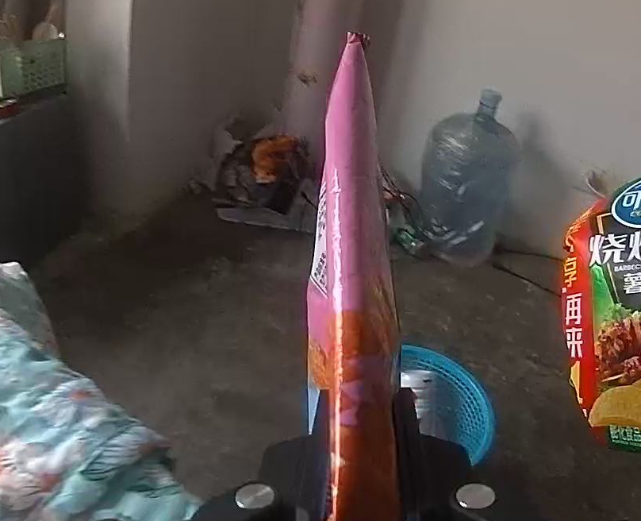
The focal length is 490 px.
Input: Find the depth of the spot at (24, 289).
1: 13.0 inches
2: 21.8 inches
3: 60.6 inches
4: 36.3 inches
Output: 2
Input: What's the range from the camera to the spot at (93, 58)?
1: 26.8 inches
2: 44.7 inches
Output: 2
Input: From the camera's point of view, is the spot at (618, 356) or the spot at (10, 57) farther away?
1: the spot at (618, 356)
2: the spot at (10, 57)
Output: 2
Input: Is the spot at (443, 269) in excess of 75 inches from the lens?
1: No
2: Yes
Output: 1
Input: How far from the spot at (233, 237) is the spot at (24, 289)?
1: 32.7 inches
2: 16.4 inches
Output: 1
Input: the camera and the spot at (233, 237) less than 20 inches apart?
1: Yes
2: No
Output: 2
